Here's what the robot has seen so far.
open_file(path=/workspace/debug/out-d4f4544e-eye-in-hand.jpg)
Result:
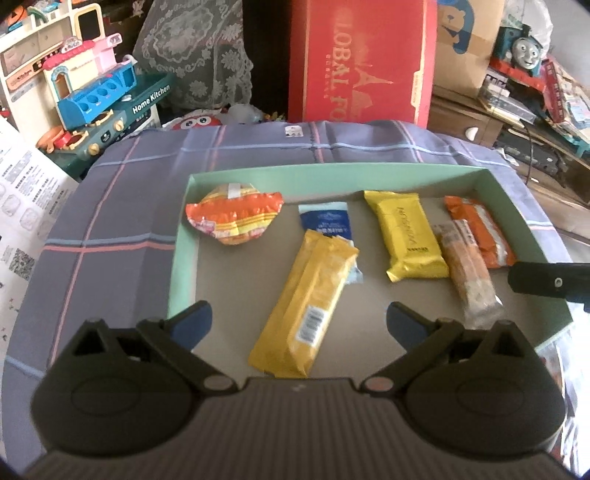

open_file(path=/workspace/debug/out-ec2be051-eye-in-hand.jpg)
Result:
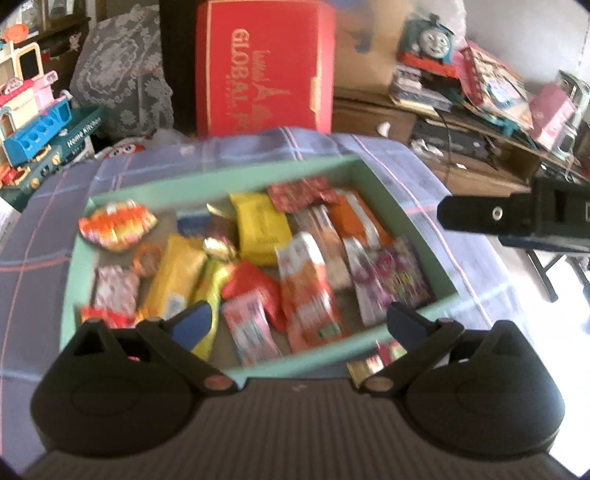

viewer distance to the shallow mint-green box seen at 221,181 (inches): 13.3
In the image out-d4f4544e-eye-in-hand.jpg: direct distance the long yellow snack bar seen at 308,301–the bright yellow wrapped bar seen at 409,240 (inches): 4.9
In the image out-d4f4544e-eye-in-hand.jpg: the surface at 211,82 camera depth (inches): 32.4
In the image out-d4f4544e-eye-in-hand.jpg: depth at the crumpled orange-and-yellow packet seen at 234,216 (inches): 9.2
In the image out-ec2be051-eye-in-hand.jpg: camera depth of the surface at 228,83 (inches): 22.6
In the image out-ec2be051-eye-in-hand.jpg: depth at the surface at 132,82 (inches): 28.9
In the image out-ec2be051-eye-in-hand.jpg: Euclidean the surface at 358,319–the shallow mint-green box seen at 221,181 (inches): 9.2
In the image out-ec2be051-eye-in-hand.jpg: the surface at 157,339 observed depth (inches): 3.0
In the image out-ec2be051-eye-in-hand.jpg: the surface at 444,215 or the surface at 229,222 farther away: surface at 229,222
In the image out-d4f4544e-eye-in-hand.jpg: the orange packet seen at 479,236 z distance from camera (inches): 10.9
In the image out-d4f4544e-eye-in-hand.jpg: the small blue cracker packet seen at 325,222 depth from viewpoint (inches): 11.2
